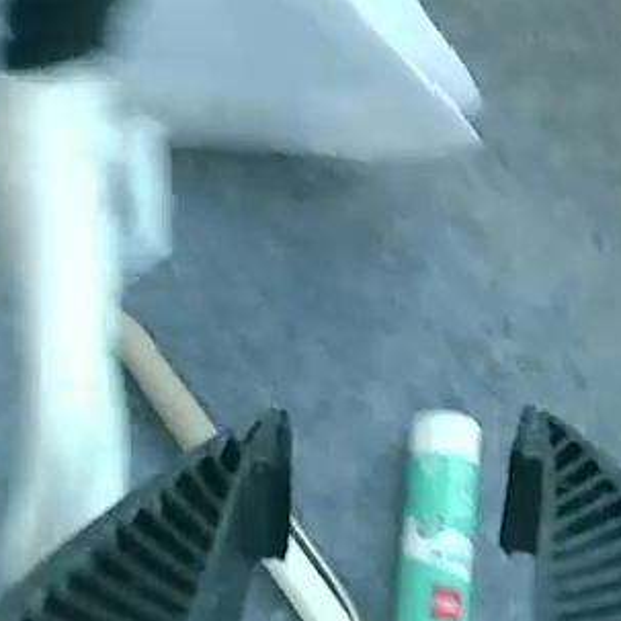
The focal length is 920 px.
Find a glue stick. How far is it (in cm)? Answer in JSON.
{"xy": [435, 566], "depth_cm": 24.1}
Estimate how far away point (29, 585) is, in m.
0.090
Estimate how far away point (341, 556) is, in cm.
26.0
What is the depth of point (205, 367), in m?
0.287
